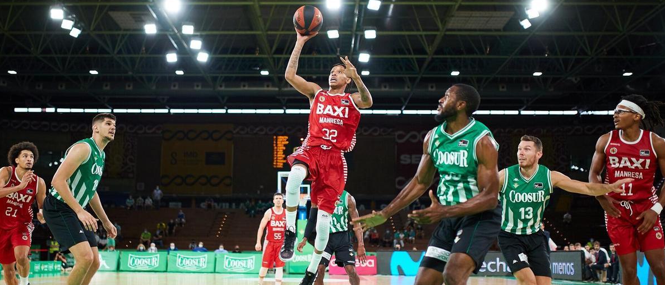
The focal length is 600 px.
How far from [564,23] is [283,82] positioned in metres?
15.9

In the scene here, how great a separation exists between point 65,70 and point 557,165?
31554 mm

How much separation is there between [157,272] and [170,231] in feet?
41.4

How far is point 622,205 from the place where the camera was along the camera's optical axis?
6.93 m

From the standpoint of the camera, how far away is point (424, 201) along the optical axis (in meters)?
42.1

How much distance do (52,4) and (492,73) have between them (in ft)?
69.8

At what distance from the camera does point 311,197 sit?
329 inches

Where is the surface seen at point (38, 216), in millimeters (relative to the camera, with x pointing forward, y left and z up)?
(8570, 4244, -1064)

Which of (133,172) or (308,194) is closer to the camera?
(308,194)

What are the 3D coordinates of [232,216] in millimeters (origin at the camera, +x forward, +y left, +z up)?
(39970, 6727, -4995)

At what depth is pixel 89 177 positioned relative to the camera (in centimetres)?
741

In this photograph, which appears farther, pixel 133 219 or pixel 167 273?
pixel 133 219

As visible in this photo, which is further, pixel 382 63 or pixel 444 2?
pixel 382 63

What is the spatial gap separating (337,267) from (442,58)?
14023mm

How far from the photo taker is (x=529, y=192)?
717 cm

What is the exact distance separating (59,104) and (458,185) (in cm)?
4200

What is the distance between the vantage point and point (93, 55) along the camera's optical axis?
29583 mm

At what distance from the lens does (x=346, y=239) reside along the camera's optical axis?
1056 cm

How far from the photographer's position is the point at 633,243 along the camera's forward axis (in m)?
6.82

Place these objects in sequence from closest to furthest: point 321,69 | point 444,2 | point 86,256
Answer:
1. point 86,256
2. point 444,2
3. point 321,69

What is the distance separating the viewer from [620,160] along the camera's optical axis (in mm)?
6980

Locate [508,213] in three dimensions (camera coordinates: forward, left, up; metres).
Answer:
(7.16, -2.11, -0.85)

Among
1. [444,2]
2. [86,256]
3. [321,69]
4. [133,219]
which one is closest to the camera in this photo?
[86,256]
